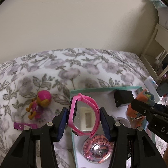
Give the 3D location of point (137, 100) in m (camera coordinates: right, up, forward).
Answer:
(0.094, -0.027, 0.116)

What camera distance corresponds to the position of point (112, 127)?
0.07 meters

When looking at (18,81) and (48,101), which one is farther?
(18,81)

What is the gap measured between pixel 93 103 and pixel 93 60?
0.22 meters

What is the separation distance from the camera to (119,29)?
30.2 cm

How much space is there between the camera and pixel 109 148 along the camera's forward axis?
117 mm

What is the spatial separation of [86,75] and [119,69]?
0.457 feet

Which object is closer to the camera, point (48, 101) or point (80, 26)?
point (48, 101)

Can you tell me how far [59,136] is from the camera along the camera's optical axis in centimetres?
6.6

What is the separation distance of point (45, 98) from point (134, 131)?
7.07 inches

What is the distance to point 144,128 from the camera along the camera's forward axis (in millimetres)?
129

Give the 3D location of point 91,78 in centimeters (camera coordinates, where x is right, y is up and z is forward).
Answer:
(2.4, 1.9, 25.1)

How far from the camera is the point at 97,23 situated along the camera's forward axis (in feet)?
0.91

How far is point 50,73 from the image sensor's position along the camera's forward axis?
0.803 ft

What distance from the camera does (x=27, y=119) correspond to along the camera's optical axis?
0.16 meters

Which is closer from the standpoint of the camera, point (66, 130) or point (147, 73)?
point (66, 130)
